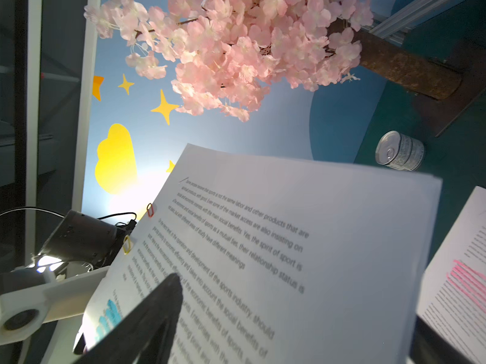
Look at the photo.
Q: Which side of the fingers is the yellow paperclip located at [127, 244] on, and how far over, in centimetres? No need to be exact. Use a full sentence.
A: The side offset from the fingertips to the yellow paperclip located at [127, 244] works out to 14 centimetres to the left.
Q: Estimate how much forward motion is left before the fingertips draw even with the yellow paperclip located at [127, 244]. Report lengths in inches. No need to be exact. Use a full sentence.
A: The axial distance from the jaws to the yellow paperclip located at [127, 244] is 3 inches.
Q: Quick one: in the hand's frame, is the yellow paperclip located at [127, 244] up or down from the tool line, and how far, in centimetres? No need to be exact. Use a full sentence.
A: In gripper coordinates, the vertical correction needed to align with the yellow paperclip located at [127, 244] is 6 centimetres down.
